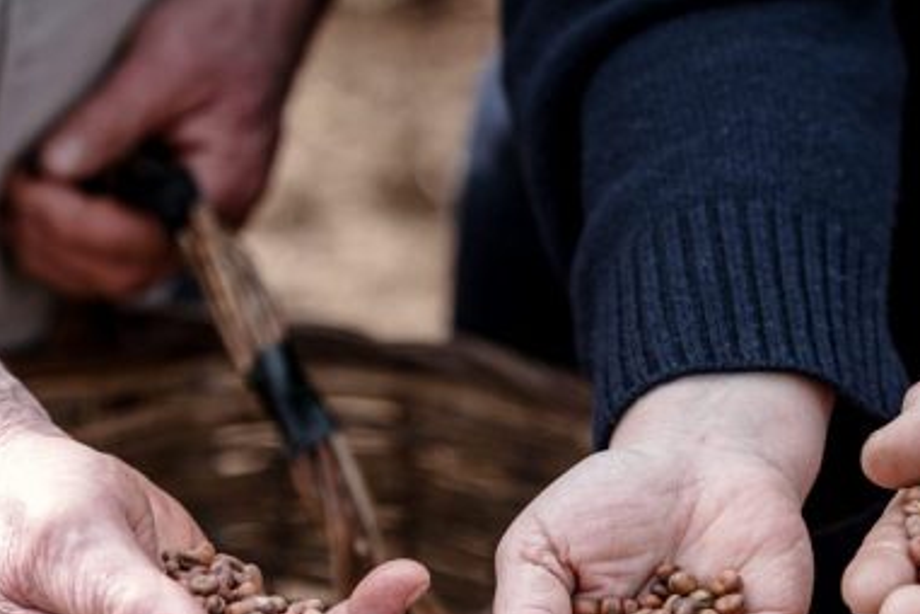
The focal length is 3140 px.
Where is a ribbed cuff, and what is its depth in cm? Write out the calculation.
Pixel: (737, 305)
Opposite edges: (578, 308), (884, 303)
Span in the image = sqrt((884 - 578)**2 + (308 - 303)**2) = 306 px
True span ~ 10.7 cm
Distance = focal length * true span / span in the image = 3140 * 10.7 / 306 = 109.8 cm
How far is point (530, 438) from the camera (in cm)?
139.2
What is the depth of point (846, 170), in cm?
112.0
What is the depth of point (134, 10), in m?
1.301
